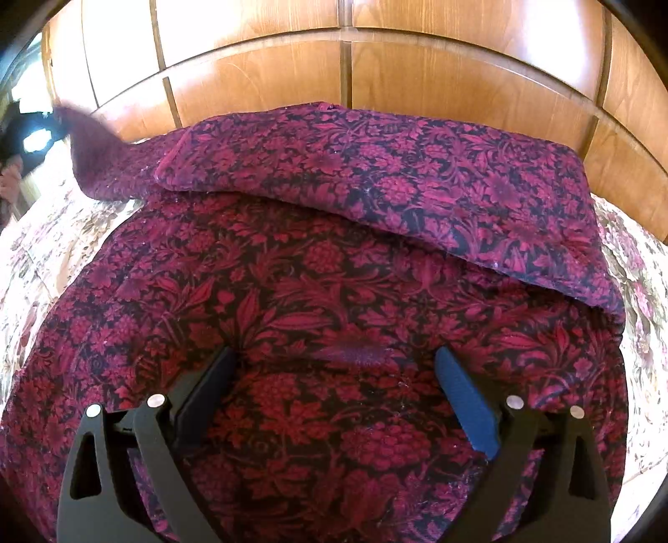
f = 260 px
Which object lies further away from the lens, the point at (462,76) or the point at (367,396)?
point at (462,76)
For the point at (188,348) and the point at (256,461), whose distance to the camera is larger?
point at (188,348)
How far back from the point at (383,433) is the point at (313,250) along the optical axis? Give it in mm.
54
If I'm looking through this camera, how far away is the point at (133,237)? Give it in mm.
137
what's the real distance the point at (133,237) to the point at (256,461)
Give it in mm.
160
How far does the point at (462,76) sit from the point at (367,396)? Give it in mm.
381
